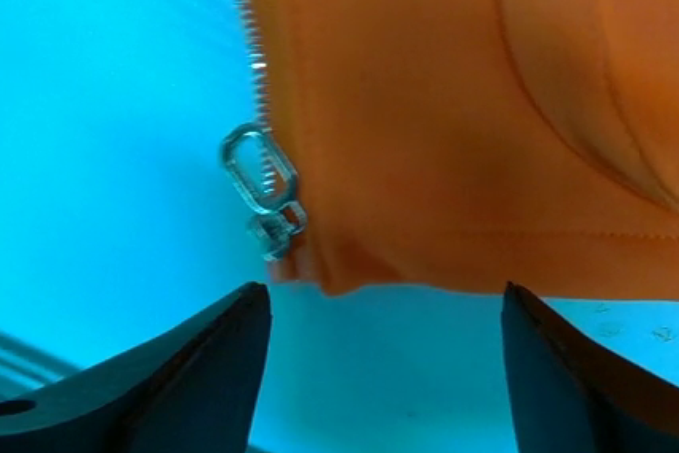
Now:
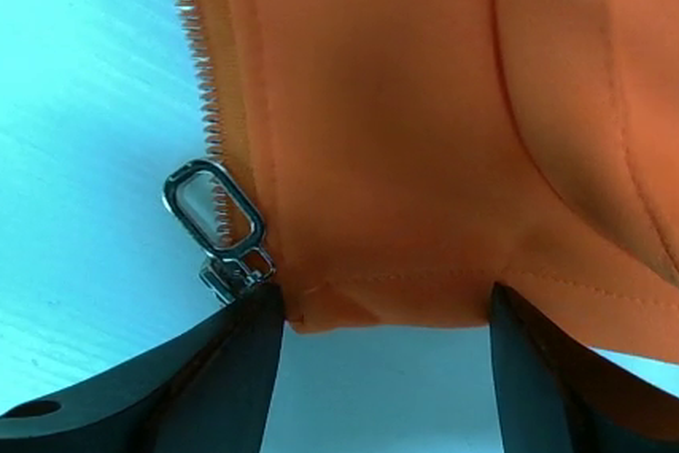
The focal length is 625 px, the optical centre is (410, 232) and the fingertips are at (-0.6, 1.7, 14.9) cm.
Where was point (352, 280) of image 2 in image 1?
[379, 233]
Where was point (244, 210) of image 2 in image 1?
[281, 171]
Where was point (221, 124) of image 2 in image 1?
[268, 96]
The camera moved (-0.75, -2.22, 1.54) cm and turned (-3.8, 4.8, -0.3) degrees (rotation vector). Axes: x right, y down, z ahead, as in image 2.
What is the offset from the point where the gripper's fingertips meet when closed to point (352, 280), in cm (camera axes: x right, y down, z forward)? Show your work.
Same point in image 1: (379, 233)
Lens distortion: small
Corrected for the turn = (379, 233) rotated by (3.8, -4.8, 0.3) degrees = (326, 191)
Shift in y = 191 - 280 = -89 px
Pixels from centre = 191 - 232 = -41 px
Depth = (focal length * move down - pixels from centre * move ahead) / shift = (625 * (-2.22) - (-41) * 1.54) / (-89) = (-1387.5 - (-63.14)) / (-89) = -1324.36 / (-89) = 14.9 cm
Right of the camera = (x - centre x) * depth / focal length = (352 - 410) * 14.9 / 625 = -1.4 cm
Down from the camera = (y - centre y) * depth / focal length = (280 - 232) * 14.9 / 625 = 1.1 cm
Offset = (right, down, depth) - fingertips = (-1.4, 1.1, 14.9) - (-0.6, 1.7, 14.9) = (-0.8, -0.6, 0.0) cm
Between the fingers? yes
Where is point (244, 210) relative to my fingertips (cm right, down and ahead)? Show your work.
Same point in image 1: (281, 171)
Lens distortion: small
Corrected for the turn = (281, 171) rotated by (3.8, -4.8, 0.3) degrees = (224, 126)
Shift in y = 126 - 210 = -84 px
Pixels from centre = 126 - 232 = -106 px
Depth = (focal length * move down - pixels from centre * move ahead) / shift = (625 * (-2.22) - (-106) * 1.54) / (-84) = (-1387.5 - (-163.24)) / (-84) = -1224.26 / (-84) = 14.6 cm
Right of the camera = (x - centre x) * depth / focal length = (244 - 410) * 14.6 / 625 = -3.9 cm
Down from the camera = (y - centre y) * depth / focal length = (210 - 232) * 14.6 / 625 = -0.5 cm
Offset = (right, down, depth) - fingertips = (-3.9, -0.5, 14.6) - (-0.6, 1.7, 14.9) = (-3.3, -2.2, -0.3) cm
Between the fingers? maybe
